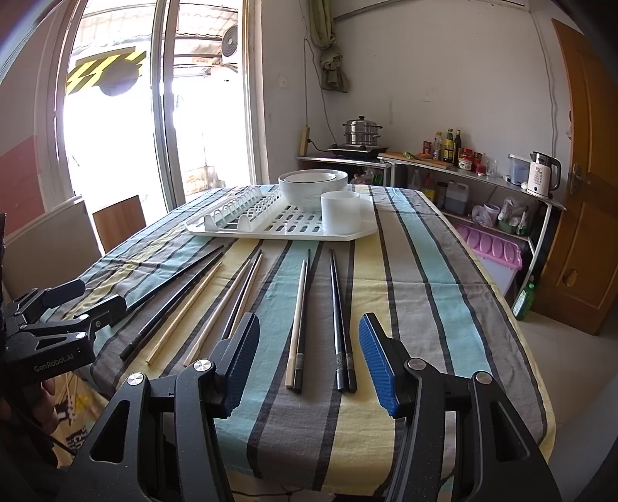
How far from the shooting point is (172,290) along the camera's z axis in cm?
29.4

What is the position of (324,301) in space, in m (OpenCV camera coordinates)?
(0.020, 0.048, 0.272)

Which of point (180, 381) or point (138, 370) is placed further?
point (138, 370)

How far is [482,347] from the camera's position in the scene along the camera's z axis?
0.186 metres

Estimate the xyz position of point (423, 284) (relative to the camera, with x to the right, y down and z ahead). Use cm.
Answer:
(15.4, 3.3, 28.7)

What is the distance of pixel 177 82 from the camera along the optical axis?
2151 mm

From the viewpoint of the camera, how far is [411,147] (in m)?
1.546

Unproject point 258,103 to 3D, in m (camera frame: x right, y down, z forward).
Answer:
(-0.330, -1.064, 1.348)

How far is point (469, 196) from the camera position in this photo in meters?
1.353

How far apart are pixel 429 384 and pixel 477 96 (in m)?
1.887

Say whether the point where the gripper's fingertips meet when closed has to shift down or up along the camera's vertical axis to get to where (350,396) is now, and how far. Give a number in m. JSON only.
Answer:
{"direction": "down", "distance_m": 0.073}

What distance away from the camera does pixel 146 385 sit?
2.30 inches

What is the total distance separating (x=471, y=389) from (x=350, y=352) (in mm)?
148

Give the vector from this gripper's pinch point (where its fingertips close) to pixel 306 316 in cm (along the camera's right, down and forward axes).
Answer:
(-0.2, 2.5, 12.2)

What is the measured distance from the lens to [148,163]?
107.0cm

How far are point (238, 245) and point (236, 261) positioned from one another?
0.054 meters

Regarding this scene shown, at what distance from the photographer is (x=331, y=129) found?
1846 mm

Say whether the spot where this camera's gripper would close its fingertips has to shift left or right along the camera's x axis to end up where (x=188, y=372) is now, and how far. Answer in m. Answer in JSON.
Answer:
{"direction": "left", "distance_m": 0.042}

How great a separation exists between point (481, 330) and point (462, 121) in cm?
169.6

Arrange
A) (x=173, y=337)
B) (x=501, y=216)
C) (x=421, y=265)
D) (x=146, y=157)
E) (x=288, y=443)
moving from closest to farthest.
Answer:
(x=288, y=443)
(x=173, y=337)
(x=421, y=265)
(x=146, y=157)
(x=501, y=216)

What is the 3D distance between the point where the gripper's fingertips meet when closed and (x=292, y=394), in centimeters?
8.4

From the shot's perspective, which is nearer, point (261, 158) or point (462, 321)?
point (462, 321)

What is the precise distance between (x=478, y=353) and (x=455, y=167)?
147.2 cm

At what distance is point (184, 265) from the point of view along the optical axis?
0.348 meters

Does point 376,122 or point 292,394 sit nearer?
point 292,394

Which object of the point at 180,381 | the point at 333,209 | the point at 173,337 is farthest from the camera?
the point at 333,209

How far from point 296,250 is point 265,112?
4.633 feet
